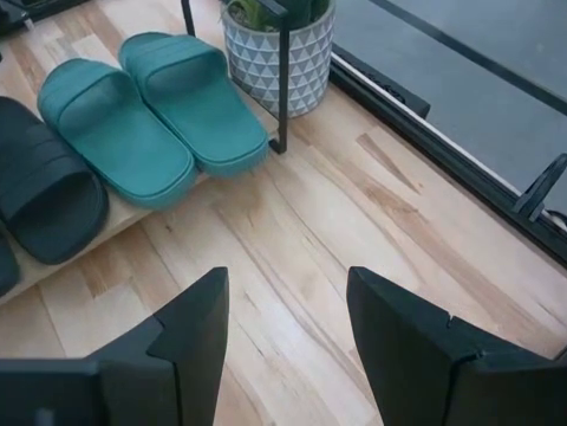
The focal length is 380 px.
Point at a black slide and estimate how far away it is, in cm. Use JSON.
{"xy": [43, 191], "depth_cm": 35.2}
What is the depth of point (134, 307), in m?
0.384
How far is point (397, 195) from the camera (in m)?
0.434
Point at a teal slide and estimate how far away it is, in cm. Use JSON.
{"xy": [176, 65], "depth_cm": 42.4}
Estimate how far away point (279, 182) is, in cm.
45.4
